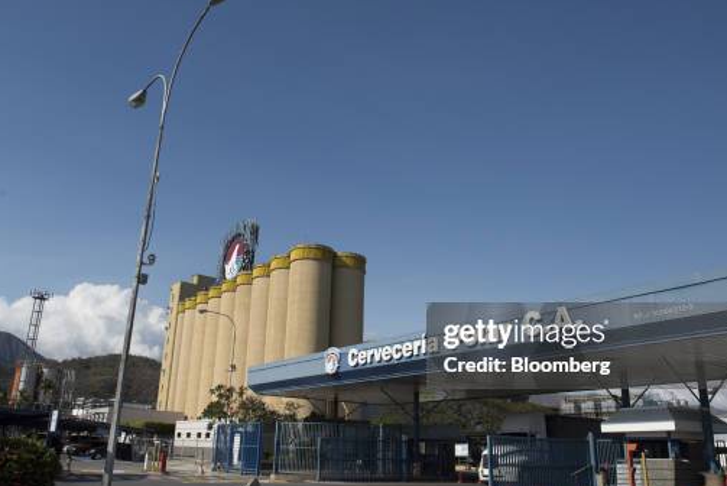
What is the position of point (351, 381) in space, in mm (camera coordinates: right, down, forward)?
(-618, 7299, 35329)

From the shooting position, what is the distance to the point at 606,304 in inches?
955

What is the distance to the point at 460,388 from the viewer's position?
3726 cm

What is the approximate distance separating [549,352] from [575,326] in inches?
85.9

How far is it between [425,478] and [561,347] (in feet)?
51.0

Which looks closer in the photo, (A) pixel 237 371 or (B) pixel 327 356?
(B) pixel 327 356

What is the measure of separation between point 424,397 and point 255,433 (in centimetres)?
1845

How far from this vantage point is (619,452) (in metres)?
28.5

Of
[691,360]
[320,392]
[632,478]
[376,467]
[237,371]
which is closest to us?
[632,478]

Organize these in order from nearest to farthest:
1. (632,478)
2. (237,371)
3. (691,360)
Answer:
(632,478)
(691,360)
(237,371)

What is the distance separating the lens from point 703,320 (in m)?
21.4

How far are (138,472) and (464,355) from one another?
63.0 feet

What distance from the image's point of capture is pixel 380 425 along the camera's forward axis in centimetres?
3638

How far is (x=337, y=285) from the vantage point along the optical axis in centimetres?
7043

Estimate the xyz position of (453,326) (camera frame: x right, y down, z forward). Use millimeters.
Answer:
(3842, 3582, 28882)

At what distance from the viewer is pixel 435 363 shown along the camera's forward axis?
97.8 ft

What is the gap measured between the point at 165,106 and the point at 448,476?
3000 cm

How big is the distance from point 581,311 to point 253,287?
57.9 metres

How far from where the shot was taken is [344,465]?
110 ft

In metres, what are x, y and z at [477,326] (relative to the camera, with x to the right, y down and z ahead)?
(4.82, 3.53, 28.47)

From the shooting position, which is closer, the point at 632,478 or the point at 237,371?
the point at 632,478

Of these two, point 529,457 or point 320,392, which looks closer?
point 529,457

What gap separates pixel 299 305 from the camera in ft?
223
